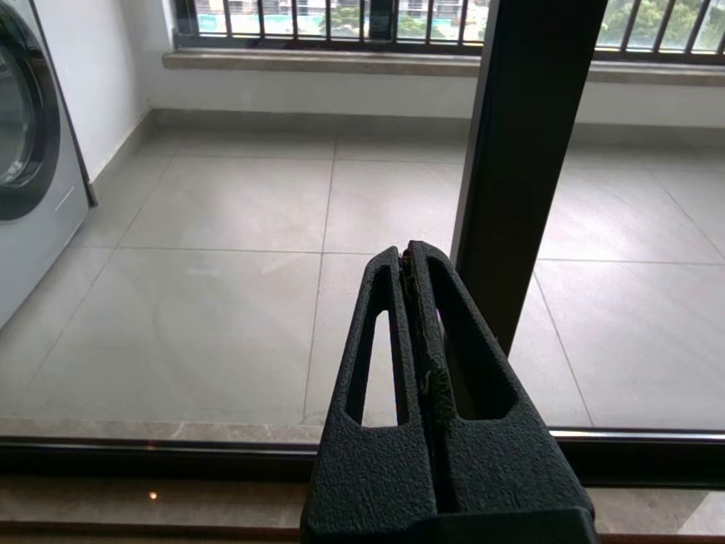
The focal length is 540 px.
### Which is nearer in depth, the surface at (x=147, y=104) or the surface at (x=31, y=51)? Format: JSON
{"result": "surface at (x=31, y=51)"}

### Is the camera more than 3 feet away from the surface at (x=602, y=102)? Format: JSON
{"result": true}

### quick q: the surface at (x=301, y=317) farther from cam than the surface at (x=546, y=121)? Format: JSON
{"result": true}

